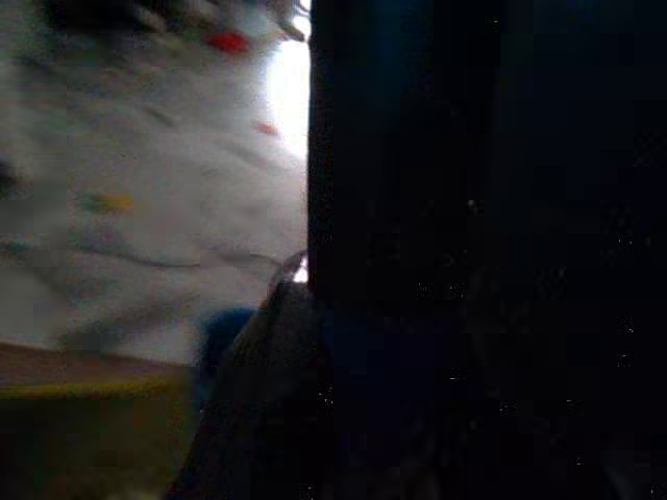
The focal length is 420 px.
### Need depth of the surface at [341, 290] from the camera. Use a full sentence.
Looking through the camera, the surface at [341, 290] is about 2.5 in away.

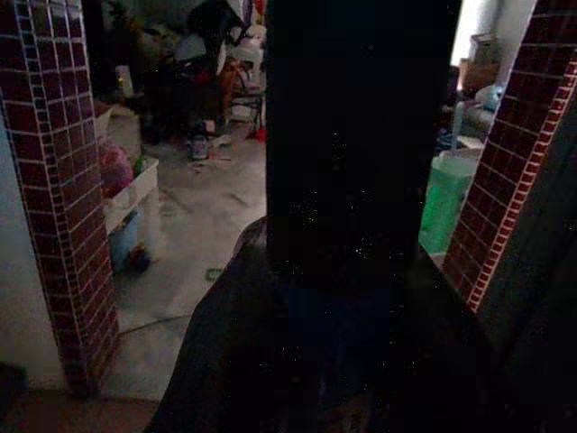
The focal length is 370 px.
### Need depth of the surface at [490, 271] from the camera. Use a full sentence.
Looking through the camera, the surface at [490, 271] is about 29.4 in away.

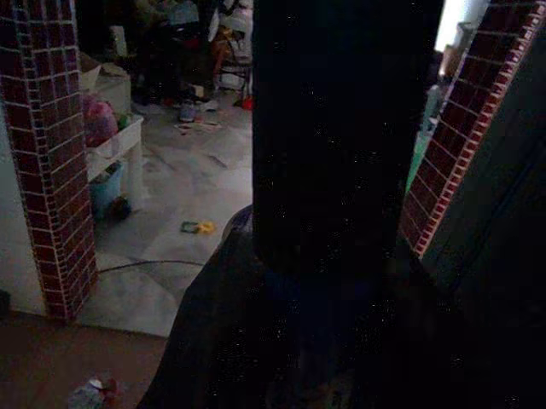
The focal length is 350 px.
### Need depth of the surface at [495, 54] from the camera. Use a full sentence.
Looking through the camera, the surface at [495, 54] is about 25.9 in away.

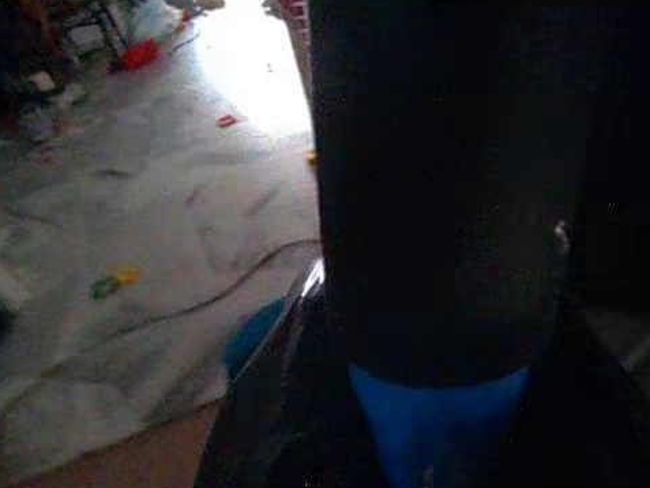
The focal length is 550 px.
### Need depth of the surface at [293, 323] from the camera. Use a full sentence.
Looking through the camera, the surface at [293, 323] is about 2.8 in away.

